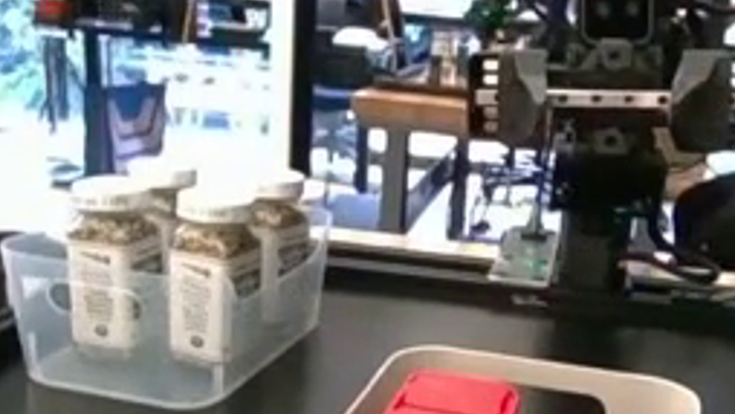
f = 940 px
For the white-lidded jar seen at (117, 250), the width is 4.8 centimetres.
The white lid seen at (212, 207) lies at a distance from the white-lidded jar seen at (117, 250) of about 5.7 centimetres.
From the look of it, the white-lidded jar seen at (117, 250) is 51.3 centimetres from the camera.
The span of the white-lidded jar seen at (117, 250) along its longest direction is 10.1 centimetres.
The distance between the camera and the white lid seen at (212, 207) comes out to 52.2 centimetres.
